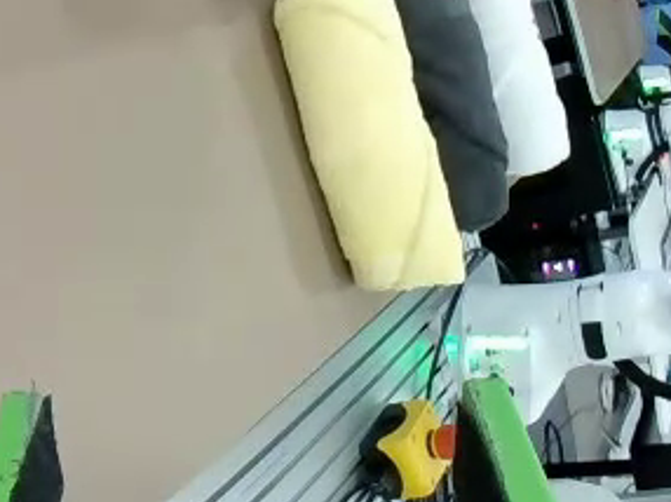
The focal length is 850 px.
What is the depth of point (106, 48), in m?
0.422
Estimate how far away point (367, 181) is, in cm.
53.4
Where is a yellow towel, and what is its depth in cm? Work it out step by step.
Position in the image: (374, 158)
Opposite edges: (308, 149), (421, 117)
Size in the image = sqrt((421 - 308)^2 + (149 - 117)^2) = 117 px
Physical size ≈ 7.6 cm
Distance = focal length * physical size / size in the image = 850 * 7.6 / 117 = 55.2 cm
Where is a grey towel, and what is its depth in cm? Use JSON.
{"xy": [451, 76], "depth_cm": 64.3}
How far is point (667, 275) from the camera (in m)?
0.951
